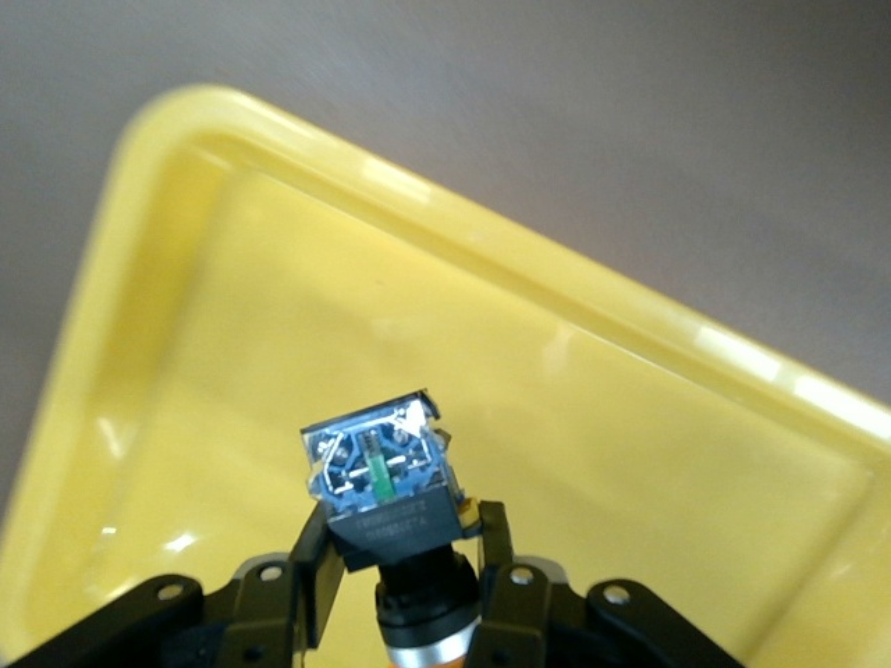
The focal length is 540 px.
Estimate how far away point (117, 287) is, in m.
0.194
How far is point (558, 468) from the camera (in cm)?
22.8
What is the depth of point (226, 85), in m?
0.206
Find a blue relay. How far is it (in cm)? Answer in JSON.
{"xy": [377, 486], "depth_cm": 14.3}
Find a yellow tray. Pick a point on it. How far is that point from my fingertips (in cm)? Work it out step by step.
Where the fingertips would meet: pixel (413, 532), depth ≈ 16.4 cm
Yellow tray: pixel (585, 405), depth ≈ 22.2 cm
Forward = object depth - fingertip depth = 22.2 - 16.4 = 5.8 cm
Right of the fingertips ≈ 6.7 cm
Down from the fingertips ≈ -3.1 cm
Distance = √(forward² + right² + down²) = √(5.8² + 6.7² + (-3.1)²) = 9.4 cm
